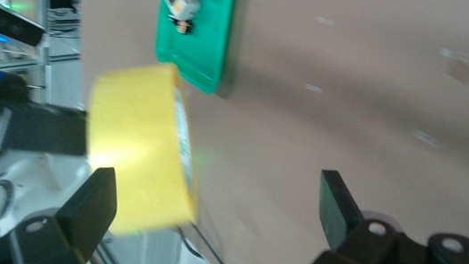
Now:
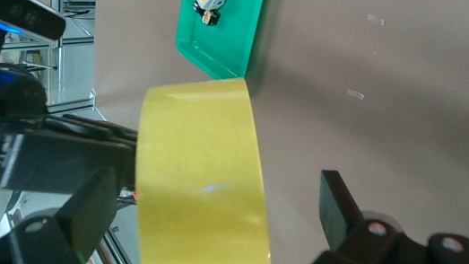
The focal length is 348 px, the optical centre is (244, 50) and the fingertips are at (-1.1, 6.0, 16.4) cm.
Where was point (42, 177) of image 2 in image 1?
[27, 143]
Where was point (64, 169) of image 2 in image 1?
[44, 136]
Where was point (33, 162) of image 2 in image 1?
[20, 133]
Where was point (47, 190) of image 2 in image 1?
[32, 151]
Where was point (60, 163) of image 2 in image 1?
[41, 132]
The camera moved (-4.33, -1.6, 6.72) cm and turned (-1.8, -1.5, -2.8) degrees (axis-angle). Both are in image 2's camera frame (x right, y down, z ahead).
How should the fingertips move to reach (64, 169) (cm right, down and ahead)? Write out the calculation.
Match in image 1: (44, 136)
Lens distortion: small
Without the rotation = (44, 136) rotated by (1.8, 1.5, 2.8) degrees = (54, 114)
Shift in y = 114 - 169 = -55 px
Pixels from centre = 114 - 50 = 64 px
Depth = (focal length * move down - pixels from centre * move ahead) / shift = (348 * (-1.6) - 64 * 6.72) / (-55) = (-556.8 - 430.08) / (-55) = -986.88 / (-55) = 17.9 cm
Right of the camera ~ -9.4 cm
Down from the camera ~ 6.2 cm
From the fingertips = (right, down, depth) - fingertips = (-9.4, 6.2, 17.9) - (-1.1, 6.0, 16.4) = (-8.3, 0.2, 1.5) cm
Would the fingertips close on that exact spot? no
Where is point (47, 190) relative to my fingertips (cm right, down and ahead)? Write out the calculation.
Match in image 1: (32, 151)
Lens distortion: small
Without the rotation = (32, 151) rotated by (1.8, 1.5, 2.8) degrees = (42, 128)
Shift in y = 128 - 190 = -62 px
Pixels from centre = 128 - 50 = 78 px
Depth = (focal length * move down - pixels from centre * move ahead) / shift = (348 * (-1.6) - 78 * 6.72) / (-62) = (-556.8 - 524.16) / (-62) = -1080.96 / (-62) = 17.4 cm
Right of the camera = (x - centre x) * depth / focal length = (47 - 244) * 17.4 / 348 = -9.8 cm
Down from the camera = (y - centre y) * depth / focal length = (190 - 50) * 17.4 / 348 = 7.0 cm
From the fingertips = (right, down, depth) - fingertips = (-9.8, 7.0, 17.4) - (-1.1, 6.0, 16.4) = (-8.7, 1.0, 1.0) cm
Would the fingertips close on that exact spot? no
